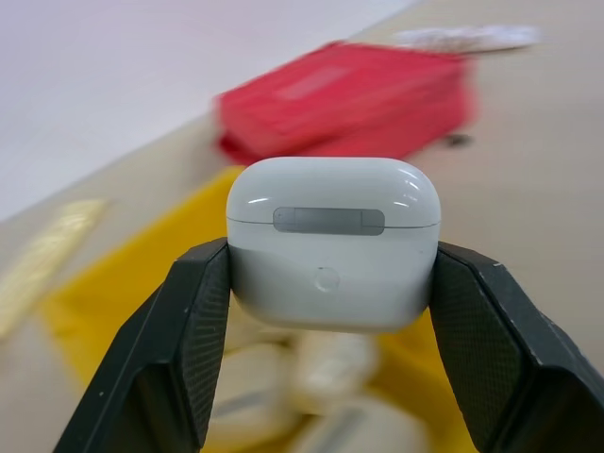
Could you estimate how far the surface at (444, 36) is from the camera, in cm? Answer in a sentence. The surface at (444, 36) has a depth from the camera of 50.9 centimetres.
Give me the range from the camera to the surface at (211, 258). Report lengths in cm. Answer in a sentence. In camera coordinates, the surface at (211, 258) has a depth of 8.4 centimetres.
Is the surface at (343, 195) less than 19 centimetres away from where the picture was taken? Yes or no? Yes
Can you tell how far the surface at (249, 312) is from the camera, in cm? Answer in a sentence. The depth at the surface at (249, 312) is 9.9 centimetres.
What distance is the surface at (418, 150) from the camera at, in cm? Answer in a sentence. Seen from the camera, the surface at (418, 150) lies at a depth of 35.3 centimetres.
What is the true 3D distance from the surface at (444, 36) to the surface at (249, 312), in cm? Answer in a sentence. The surface at (444, 36) and the surface at (249, 312) are 54.7 centimetres apart.
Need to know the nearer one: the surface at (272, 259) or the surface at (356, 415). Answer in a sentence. Out of the surface at (272, 259) and the surface at (356, 415), closest to the camera is the surface at (272, 259).
